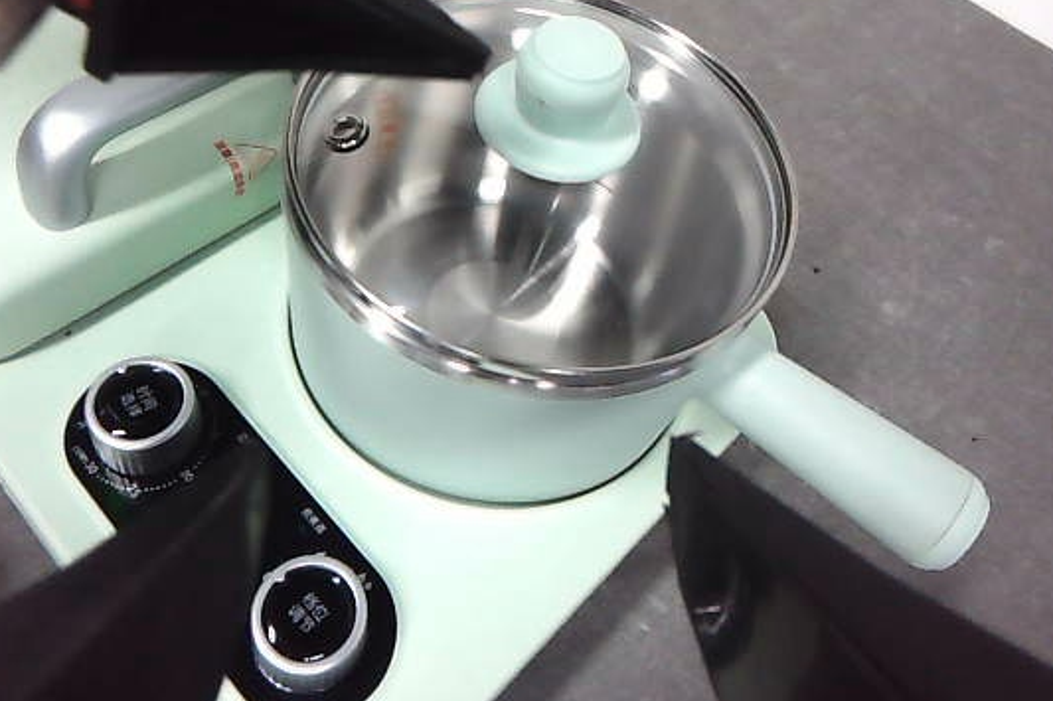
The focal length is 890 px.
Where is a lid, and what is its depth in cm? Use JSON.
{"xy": [562, 220], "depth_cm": 31.5}
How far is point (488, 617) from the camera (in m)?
0.28
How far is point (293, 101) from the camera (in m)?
0.27
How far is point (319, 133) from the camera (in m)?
0.28
